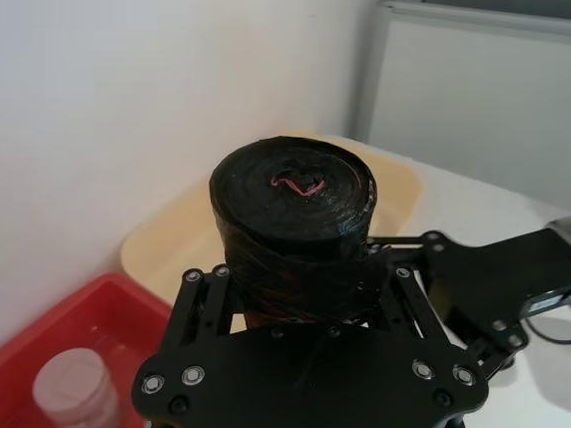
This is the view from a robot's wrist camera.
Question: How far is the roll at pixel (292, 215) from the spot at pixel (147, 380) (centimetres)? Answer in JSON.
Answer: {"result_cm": 6.2}

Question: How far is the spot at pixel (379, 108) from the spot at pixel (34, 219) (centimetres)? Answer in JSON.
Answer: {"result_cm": 90.9}

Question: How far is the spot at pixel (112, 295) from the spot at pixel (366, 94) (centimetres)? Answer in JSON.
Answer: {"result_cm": 86.6}

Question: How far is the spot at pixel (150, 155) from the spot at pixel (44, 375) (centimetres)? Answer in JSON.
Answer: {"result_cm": 23.5}

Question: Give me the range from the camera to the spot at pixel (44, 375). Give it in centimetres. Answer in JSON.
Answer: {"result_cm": 30.1}

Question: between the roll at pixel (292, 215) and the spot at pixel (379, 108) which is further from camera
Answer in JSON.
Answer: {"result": "spot at pixel (379, 108)"}

